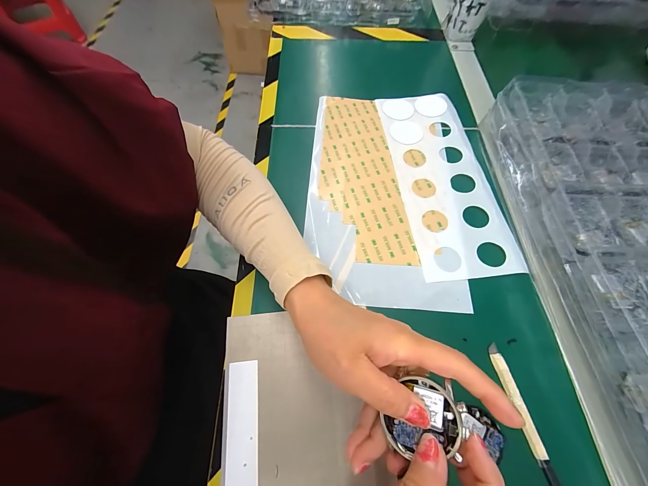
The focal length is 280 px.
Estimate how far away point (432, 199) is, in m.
0.342
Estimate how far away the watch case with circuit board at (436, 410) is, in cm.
16.6
